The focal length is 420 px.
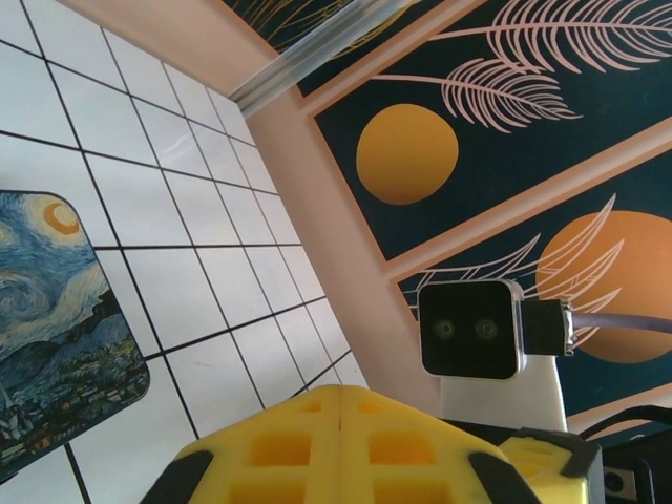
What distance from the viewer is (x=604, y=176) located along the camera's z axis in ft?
2.058

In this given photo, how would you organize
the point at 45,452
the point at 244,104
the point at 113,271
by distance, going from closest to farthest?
the point at 45,452
the point at 113,271
the point at 244,104

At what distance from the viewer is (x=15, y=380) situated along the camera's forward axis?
177mm

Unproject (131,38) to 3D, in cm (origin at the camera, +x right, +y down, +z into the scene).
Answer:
(-27.2, -29.0, 55.3)

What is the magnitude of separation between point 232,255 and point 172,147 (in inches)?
6.06

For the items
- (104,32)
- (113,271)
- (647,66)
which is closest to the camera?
(113,271)

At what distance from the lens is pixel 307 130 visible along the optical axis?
0.792m

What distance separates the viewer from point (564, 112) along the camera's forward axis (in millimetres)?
644

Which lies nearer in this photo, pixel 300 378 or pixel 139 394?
pixel 139 394

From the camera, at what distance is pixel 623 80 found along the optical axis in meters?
0.616

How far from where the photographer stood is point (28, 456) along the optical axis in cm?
16.9

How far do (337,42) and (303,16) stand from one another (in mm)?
82

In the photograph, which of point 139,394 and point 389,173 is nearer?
point 139,394

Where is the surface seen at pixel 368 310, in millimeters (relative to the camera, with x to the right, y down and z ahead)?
(62, 101, 756)

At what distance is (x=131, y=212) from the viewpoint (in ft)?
1.305

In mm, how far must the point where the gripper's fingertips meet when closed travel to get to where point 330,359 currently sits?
541

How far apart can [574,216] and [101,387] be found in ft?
2.194

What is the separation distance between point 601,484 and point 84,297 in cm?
24.0

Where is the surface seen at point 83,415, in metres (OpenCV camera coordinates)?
(-0.119, 0.076, 0.195)

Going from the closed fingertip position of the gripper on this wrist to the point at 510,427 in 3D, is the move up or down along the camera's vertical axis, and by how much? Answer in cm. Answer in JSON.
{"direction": "down", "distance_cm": 3.7}

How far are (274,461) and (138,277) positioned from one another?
13.25 inches

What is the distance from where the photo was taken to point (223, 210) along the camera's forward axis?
55.0 cm

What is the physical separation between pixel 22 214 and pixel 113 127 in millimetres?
254

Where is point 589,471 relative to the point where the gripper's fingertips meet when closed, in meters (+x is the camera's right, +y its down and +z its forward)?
(0.066, 0.023, 0.014)

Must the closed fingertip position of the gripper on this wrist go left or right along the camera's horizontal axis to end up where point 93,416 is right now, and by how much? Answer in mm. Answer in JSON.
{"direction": "left", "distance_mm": 118}

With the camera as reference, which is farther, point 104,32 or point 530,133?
point 530,133

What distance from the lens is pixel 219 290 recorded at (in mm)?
464
